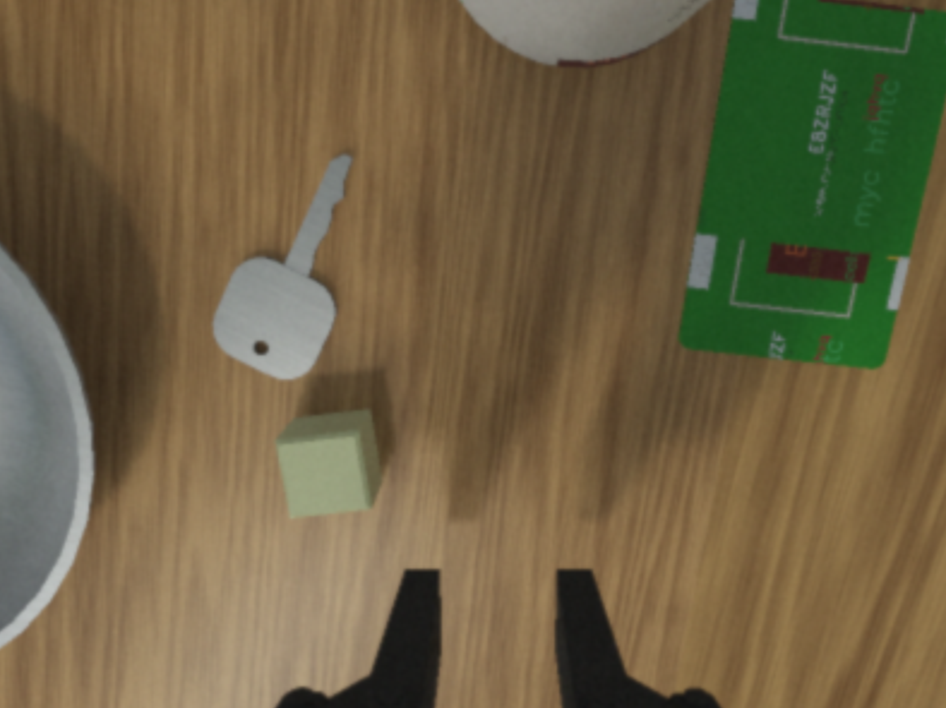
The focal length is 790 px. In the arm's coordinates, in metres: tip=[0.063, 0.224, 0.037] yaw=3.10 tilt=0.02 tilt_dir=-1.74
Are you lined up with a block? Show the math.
Block: at (330, 464)
Going straight down, the gripper lands at: (498, 545)
Gap right in the image ≈ -0.040 m
Gap up in the image ≈ 0.030 m
Image right, in the arm's axes = (cos(yaw), sin(yaw)) = (cos(3.10), sin(3.10)) = (-0.999, 0.042)
Image up, in the arm's axes = (-sin(yaw), cos(yaw)) = (-0.042, -0.999)
Move = gap right * image right + gap up * image up = -0.040 * (-0.999, 0.042) + 0.030 * (-0.042, -0.999) = (0.039, -0.032) m
New position = tip + move = (0.063, 0.224) + (0.039, -0.032) = (0.102, 0.192) m
Length of the move = sqrt(0.039^2 + (-0.032)^2) = 0.050 m
Lined up (within 0.02 m)? 0.050 >= 0.02, so no
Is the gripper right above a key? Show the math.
Key: at (284, 296)
Going straight down, the gripper lands at: (498, 545)
Gap right in the image ≈ -0.053 m
Gap up in the image ≈ 0.069 m
Image right, in the arm's axes = (cos(yaw), sin(yaw)) = (cos(3.10), sin(3.10)) = (-0.999, 0.042)
Image up, in the arm's axes = (-sin(yaw), cos(yaw)) = (-0.042, -0.999)
Move = gap right * image right + gap up * image up = -0.053 * (-0.999, 0.042) + 0.069 * (-0.042, -0.999) = (0.050, -0.071) m
New position = tip + move = (0.063, 0.224) + (0.050, -0.071) = (0.113, 0.153) m
Length of the move = sqrt(0.050^2 + (-0.071)^2) = 0.087 m
Lined up (within 0.02 m)? 0.087 >= 0.02, so no
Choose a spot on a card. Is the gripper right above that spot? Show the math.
Card: at (815, 176)
Going straight down, the gripper lands at: (498, 545)
Gap right in the image ≈ 0.078 m
Gap up in the image ≈ 0.097 m
Image right, in the arm's axes = (cos(yaw), sin(yaw)) = (cos(3.10), sin(3.10)) = (-0.999, 0.042)
Image up, in the arm's axes = (-sin(yaw), cos(yaw)) = (-0.042, -0.999)
Move = gap right * image right + gap up * image up = 0.078 * (-0.999, 0.042) + 0.097 * (-0.042, -0.999) = (-0.082, -0.094) m
New position = tip + move = (0.063, 0.224) + (-0.082, -0.094) = (-0.019, 0.130) m
Length of the move = sqrt((-0.082)^2 + (-0.094)^2) = 0.125 m
Lined up (within 0.02 m)? 0.125 >= 0.02, so no
